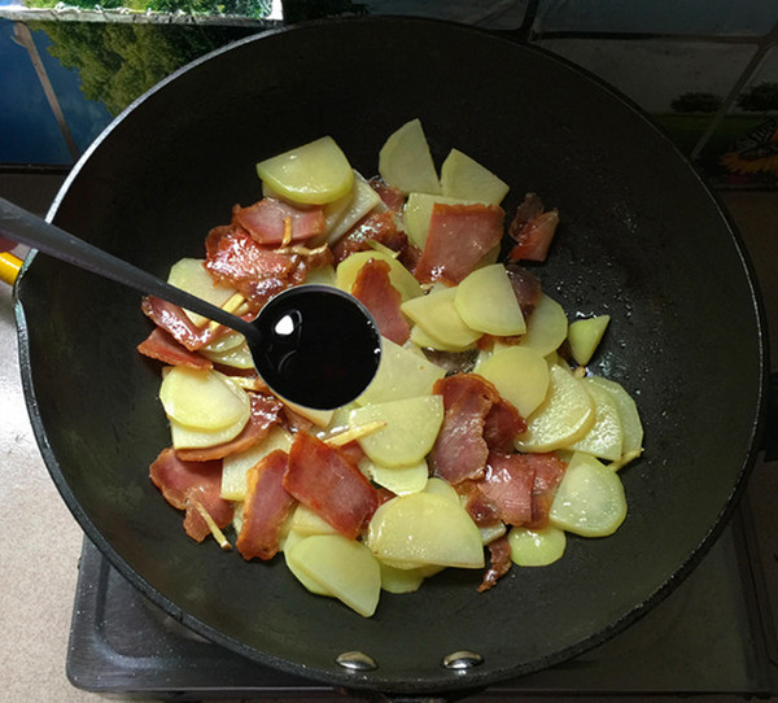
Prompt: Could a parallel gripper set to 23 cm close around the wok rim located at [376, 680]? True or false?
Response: False.

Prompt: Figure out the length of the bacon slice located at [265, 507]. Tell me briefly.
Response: About 4.9 cm.

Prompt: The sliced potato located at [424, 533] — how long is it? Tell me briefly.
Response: Probably 5.0 cm.

